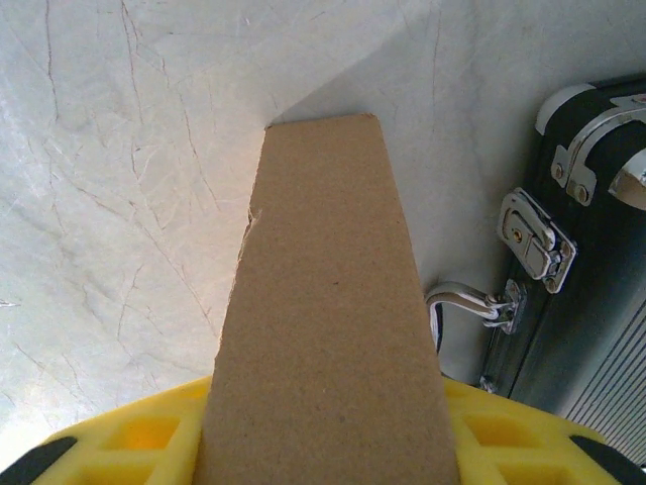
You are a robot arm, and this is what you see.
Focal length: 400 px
> Can you tell how far the plain brown corrugated cardboard box at <323, 283> is from the camera?
[A] 0.058 m
[B] 0.083 m
[C] 0.120 m
[B] 0.083 m
> Please report the distance between the lens and pixel <112, 121>.
[A] 1.112 m
[B] 0.273 m
[C] 0.135 m
[D] 0.551 m
[C] 0.135 m
> What is the depth separation between pixel <225, 448> and pixel <173, 187>, the farther of the two?
[A] 0.095 m
[B] 0.161 m
[A] 0.095 m
